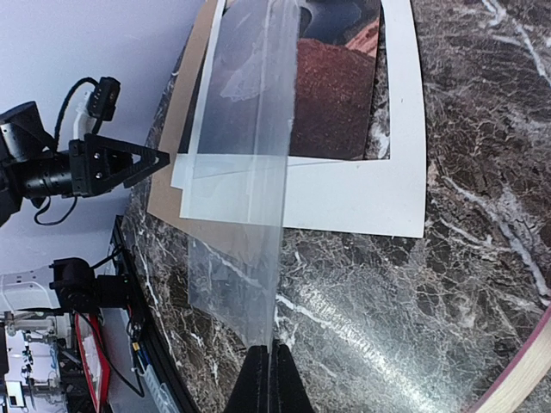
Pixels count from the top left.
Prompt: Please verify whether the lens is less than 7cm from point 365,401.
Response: no

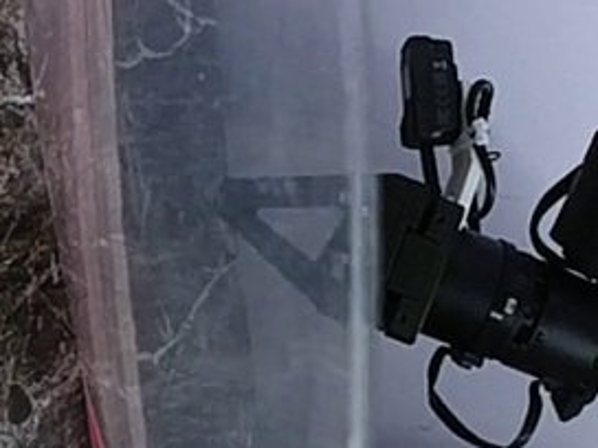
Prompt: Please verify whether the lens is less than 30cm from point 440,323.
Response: no

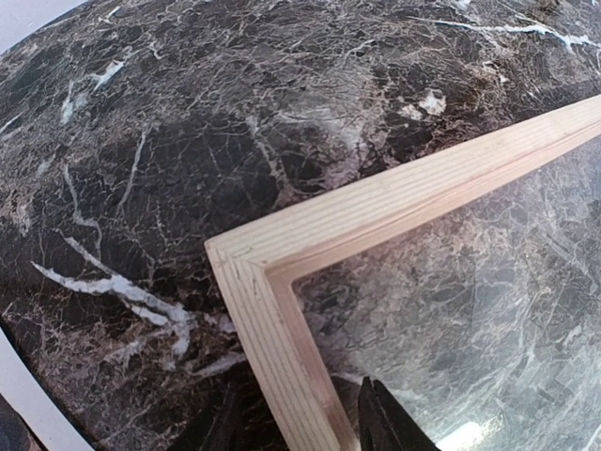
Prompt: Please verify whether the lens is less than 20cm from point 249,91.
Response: yes

